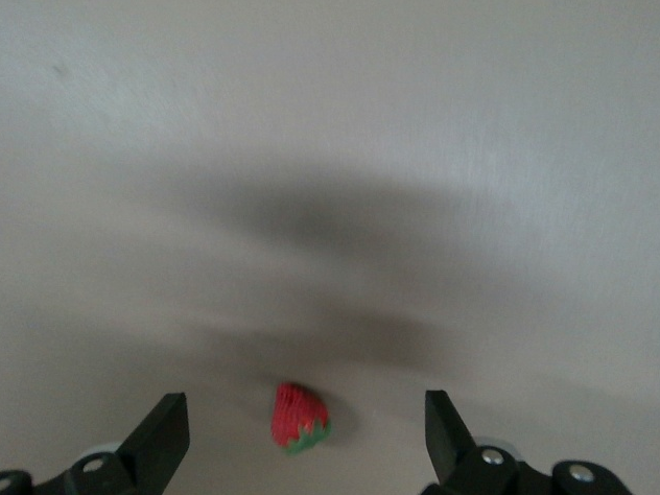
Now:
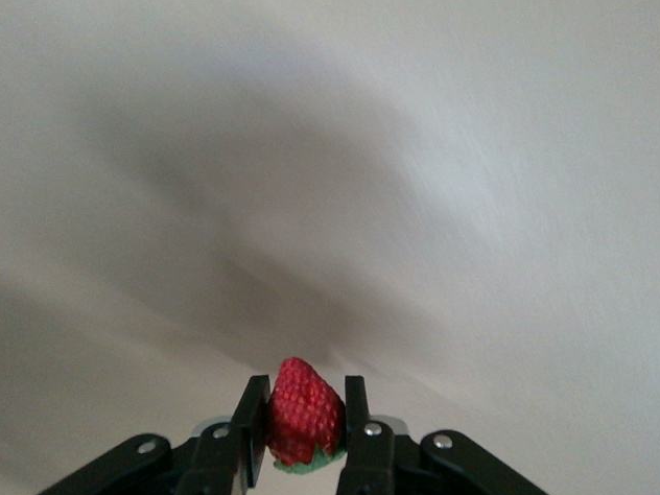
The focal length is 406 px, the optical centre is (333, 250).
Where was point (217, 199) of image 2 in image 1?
[140, 239]
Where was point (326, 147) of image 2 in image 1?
[193, 177]
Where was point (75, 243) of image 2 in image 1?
[68, 301]
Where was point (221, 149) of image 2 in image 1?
[132, 204]
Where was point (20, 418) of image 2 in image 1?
[68, 446]
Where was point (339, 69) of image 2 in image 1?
[183, 123]
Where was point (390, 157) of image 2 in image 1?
[236, 167]
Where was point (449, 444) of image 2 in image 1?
on the gripper
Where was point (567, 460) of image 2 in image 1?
[487, 371]
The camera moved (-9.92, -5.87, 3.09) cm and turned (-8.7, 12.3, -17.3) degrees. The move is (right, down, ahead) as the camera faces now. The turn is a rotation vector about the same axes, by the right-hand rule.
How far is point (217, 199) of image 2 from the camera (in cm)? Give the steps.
Same point in image 1: (140, 239)
Lens distortion: small
Corrected for the turn = (140, 239) rotated by (8.7, -12.3, 17.3) degrees = (37, 89)
Shift in x = 37 - 217 = -180 px
Pixels from centre = 37 - 333 = -296 px
Depth = (focal length · move right - pixels from centre · move ahead) / shift = (406 · (-9.92) - (-296) · 3.09) / (-180) = (-4027.52 - (-914.64)) / (-180) = -3112.88 / (-180) = 17.3 cm
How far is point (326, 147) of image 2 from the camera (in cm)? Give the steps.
Same point in image 1: (193, 177)
Lens distortion: small
Corrected for the turn = (193, 177) rotated by (8.7, -12.3, 17.3) degrees = (121, 41)
Shift in x = 121 - 326 = -205 px
Pixels from centre = 121 - 333 = -212 px
Depth = (focal length · move right - pixels from centre · move ahead) / shift = (406 · (-9.92) - (-212) · 3.09) / (-205) = (-4027.52 - (-655.08)) / (-205) = -3372.44 / (-205) = 16.5 cm
